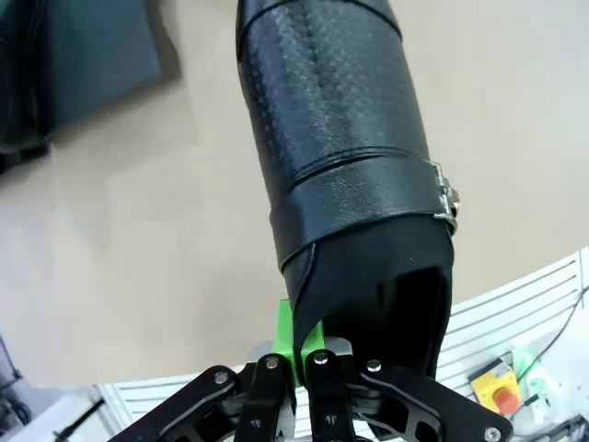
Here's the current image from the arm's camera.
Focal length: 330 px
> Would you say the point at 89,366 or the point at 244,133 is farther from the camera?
The point at 89,366.
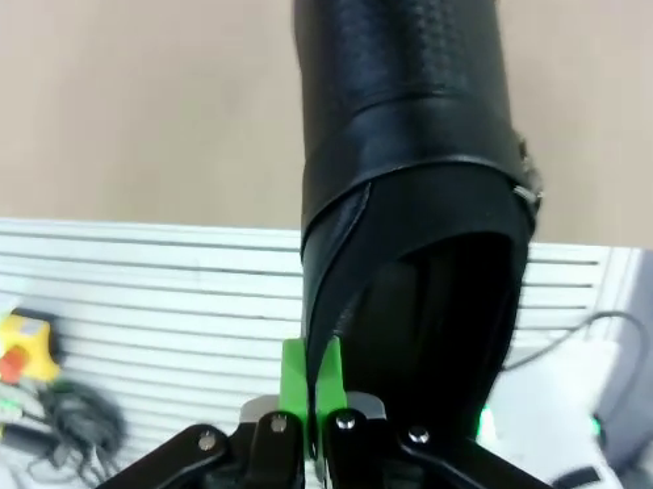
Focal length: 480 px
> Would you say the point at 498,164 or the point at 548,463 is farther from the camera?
The point at 548,463.
